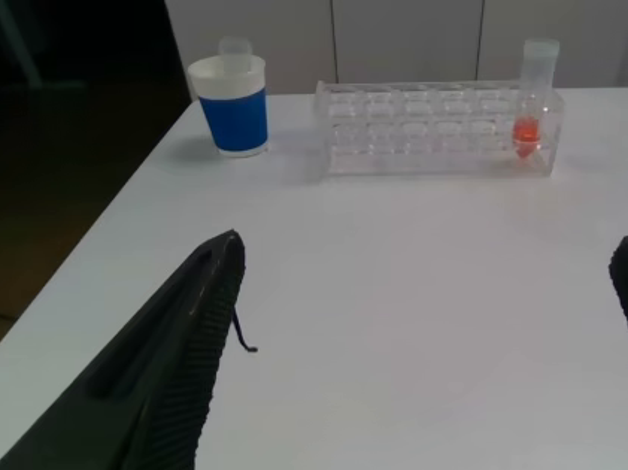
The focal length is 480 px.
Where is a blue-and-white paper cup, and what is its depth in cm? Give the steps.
Location: (230, 91)
Edge pixels: (227, 74), (230, 155)
Size in the image = sqrt((230 - 227)**2 + (155 - 74)**2) = 81 px
True size ~ 8.5 cm
Depth = focal length * true size / size in the image = 480 * 8.5 / 81 = 50.4 cm
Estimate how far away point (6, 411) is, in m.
0.286
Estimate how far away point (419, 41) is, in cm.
131.2
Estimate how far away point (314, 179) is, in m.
0.487
